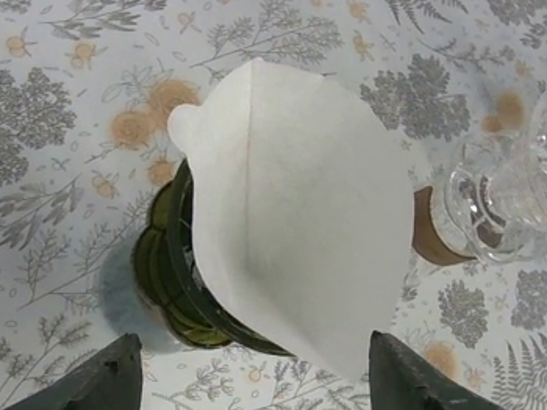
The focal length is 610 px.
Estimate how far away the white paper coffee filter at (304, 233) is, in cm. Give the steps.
Actual size ≈ 12.1 cm
Opposite edges: (269, 63), (333, 371)
Size in pixels = √((333 - 269)² + (371 - 63)²) = 315 px
Depth = focal length × actual size / size in pixels = 610 × 12.1 / 315 = 23.4 cm
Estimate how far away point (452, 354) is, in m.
0.553
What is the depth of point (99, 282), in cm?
43.2
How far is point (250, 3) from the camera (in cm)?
52.2
